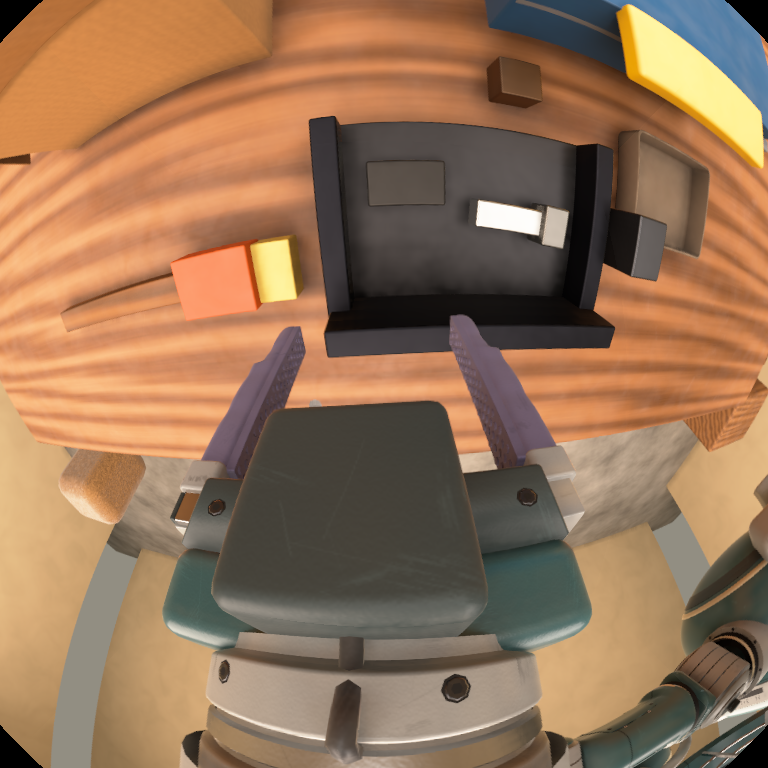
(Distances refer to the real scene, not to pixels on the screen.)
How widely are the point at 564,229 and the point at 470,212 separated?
7.3 cm

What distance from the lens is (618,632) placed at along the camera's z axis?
1700 millimetres

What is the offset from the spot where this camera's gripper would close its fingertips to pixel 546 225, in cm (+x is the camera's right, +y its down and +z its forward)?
(12.3, -8.8, 1.8)

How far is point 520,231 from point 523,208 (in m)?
0.02

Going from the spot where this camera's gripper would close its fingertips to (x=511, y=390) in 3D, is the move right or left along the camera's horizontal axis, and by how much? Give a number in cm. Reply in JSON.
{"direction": "right", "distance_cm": 4.9}

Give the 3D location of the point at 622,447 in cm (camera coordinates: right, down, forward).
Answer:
(166.6, 44.4, 168.4)

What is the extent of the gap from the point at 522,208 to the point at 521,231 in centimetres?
1.8

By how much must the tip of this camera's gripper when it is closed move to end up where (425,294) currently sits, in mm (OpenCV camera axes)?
(38, -45, 77)

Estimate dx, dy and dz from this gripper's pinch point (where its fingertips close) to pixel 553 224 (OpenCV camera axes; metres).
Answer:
(0.129, -0.090, 0.017)

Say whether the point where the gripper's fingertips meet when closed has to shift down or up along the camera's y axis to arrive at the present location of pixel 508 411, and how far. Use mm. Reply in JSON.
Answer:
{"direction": "down", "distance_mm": 36}

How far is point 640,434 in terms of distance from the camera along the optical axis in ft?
5.33

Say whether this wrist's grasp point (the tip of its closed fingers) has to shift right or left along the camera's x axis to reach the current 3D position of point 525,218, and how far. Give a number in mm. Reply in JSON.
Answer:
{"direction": "right", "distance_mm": 108}

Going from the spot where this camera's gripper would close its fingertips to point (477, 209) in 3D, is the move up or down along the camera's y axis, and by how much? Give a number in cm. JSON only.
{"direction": "up", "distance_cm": 9.5}

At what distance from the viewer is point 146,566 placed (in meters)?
2.48

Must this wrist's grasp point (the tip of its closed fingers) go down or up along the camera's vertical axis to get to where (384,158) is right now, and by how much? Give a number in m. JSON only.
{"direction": "up", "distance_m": 0.135}

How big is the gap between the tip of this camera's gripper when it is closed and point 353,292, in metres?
0.09

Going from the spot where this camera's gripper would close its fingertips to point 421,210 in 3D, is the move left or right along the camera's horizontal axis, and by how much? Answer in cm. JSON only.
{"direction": "right", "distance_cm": 3.2}

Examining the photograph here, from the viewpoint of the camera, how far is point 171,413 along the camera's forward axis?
14.56 inches

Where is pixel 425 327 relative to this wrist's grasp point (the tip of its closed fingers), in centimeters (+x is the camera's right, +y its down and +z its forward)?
(3.1, -0.8, 2.6)

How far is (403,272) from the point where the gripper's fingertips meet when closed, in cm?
9.3
